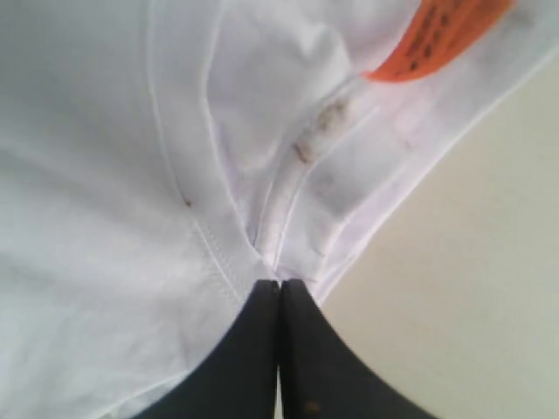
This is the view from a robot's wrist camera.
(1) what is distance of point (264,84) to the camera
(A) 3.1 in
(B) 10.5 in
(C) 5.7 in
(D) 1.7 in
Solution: C
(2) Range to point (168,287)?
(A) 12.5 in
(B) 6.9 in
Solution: B
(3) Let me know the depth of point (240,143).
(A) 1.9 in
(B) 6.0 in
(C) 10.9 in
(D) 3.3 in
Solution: B
